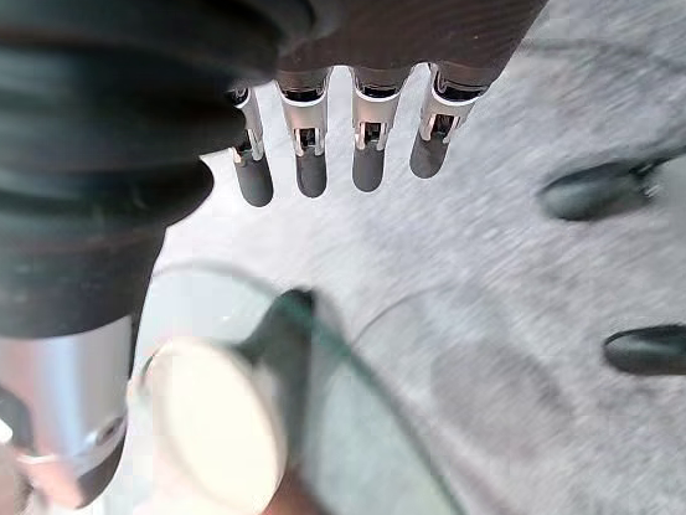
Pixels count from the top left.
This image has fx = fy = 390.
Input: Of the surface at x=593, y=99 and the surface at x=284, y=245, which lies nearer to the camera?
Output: the surface at x=593, y=99
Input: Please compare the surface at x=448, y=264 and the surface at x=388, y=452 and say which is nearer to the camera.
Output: the surface at x=448, y=264
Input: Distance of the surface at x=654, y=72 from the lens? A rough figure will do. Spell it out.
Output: twenty inches
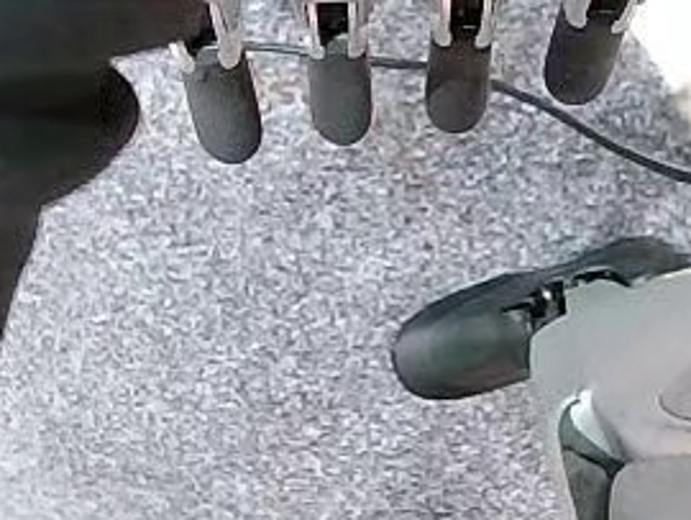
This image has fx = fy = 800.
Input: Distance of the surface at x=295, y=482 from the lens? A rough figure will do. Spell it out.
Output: twenty-three inches
